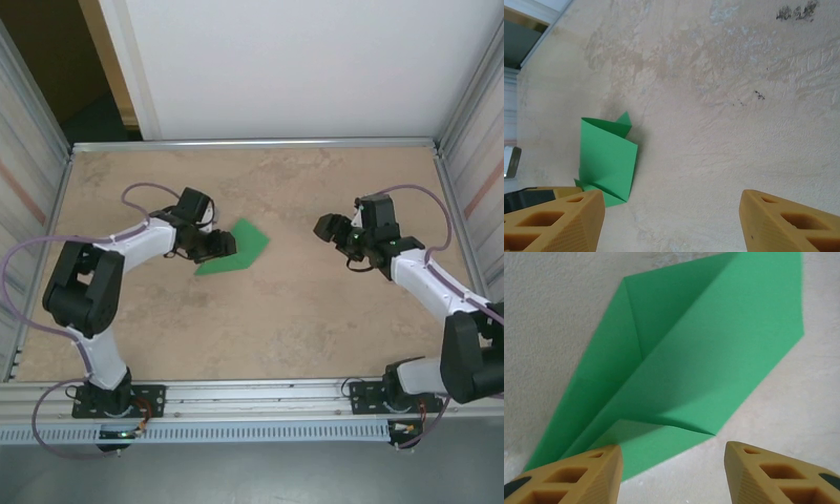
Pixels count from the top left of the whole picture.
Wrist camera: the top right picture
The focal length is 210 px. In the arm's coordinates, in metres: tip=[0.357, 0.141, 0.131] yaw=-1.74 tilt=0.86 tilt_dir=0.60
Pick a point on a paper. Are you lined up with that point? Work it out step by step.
Paper: pixel (607, 158)
Going straight down, the gripper lands at: (757, 173)
Error right in the picture ≈ -0.196 m
Error up in the picture ≈ 0.008 m
Picture right, in the arm's axes = (cos(yaw), sin(yaw)) = (cos(-1.74), sin(-1.74)) = (-0.168, -0.986)
Picture up, in the arm's axes = (-sin(yaw), cos(yaw)) = (0.986, -0.168)
Move = error right · picture right + error up · picture up = -0.196 · (-0.168, -0.986) + 0.008 · (0.986, -0.168) = (0.041, 0.192) m
New position = tip + move = (0.357, 0.141) + (0.041, 0.192) = (0.398, 0.333) m
Length of the move = √(0.041² + 0.192²) = 0.196 m
Lined up (within 0.02 m)? 0.196 ≥ 0.02, so no
